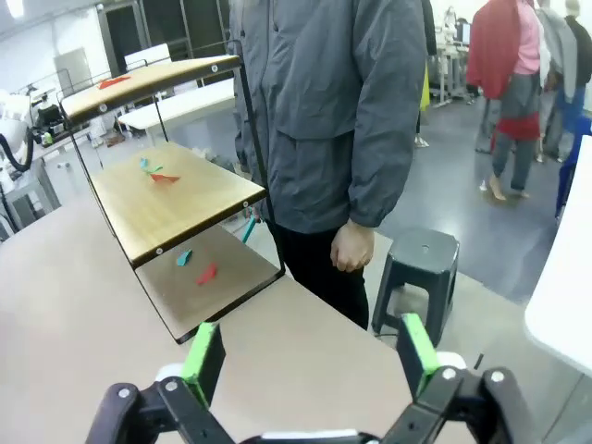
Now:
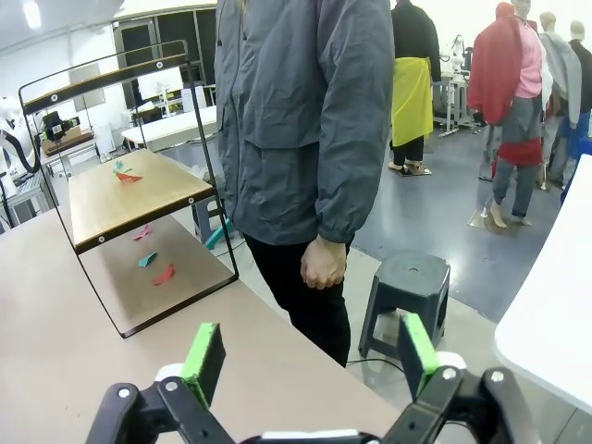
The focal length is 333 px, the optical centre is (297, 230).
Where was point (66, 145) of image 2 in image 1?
[61, 135]
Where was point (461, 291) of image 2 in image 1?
[464, 264]
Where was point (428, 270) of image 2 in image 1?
[439, 247]
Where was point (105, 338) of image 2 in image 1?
[159, 345]
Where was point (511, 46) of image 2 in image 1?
[510, 24]
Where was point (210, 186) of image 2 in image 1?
[260, 187]
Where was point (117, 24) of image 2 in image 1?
[100, 6]
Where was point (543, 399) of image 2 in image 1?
[548, 367]
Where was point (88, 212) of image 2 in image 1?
[132, 219]
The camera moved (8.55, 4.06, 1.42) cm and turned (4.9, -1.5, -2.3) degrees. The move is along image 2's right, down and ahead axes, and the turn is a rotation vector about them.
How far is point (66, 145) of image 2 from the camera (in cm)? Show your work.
Match in image 1: (61, 135)
Lens distortion: too large to triangulate
Depth ≈ 182.6 cm
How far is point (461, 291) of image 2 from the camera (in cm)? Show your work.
Match in image 1: (464, 264)
Lens distortion: too large to triangulate
Depth ≈ 155.5 cm
